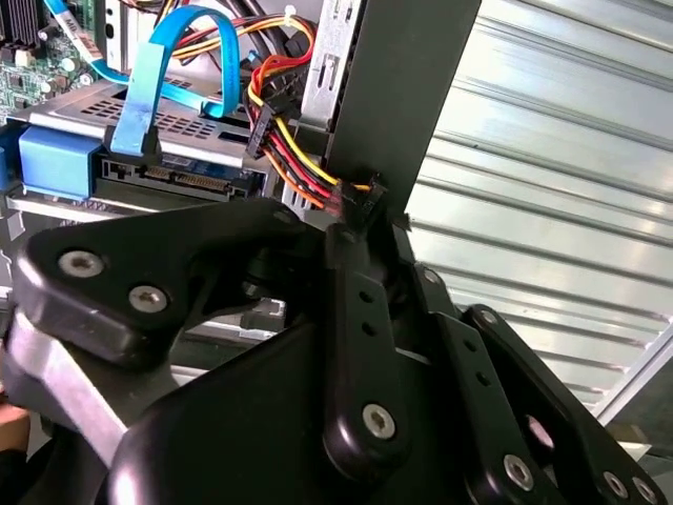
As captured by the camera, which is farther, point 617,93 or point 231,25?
point 617,93

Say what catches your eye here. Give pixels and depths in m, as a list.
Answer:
- power plug [363,192]: 0.149 m

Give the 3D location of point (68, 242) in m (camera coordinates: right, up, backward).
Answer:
(-0.046, 0.001, -0.072)

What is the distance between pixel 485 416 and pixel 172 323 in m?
0.057

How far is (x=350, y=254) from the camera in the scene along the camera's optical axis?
111mm

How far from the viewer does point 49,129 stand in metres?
0.176

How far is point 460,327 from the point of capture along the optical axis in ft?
0.326

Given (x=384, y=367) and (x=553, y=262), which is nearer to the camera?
(x=384, y=367)

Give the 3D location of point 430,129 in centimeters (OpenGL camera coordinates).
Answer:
(3.5, 4.4, -15.3)

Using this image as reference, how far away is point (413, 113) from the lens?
0.150 meters

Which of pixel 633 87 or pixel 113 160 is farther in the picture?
pixel 633 87

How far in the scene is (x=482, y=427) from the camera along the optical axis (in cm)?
7.1

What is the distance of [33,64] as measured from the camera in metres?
0.282

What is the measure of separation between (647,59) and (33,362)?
1.313 ft

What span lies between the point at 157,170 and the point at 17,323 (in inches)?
5.01

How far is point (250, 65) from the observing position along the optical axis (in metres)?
0.279

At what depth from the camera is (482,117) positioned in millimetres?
326

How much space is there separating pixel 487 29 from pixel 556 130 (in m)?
0.101
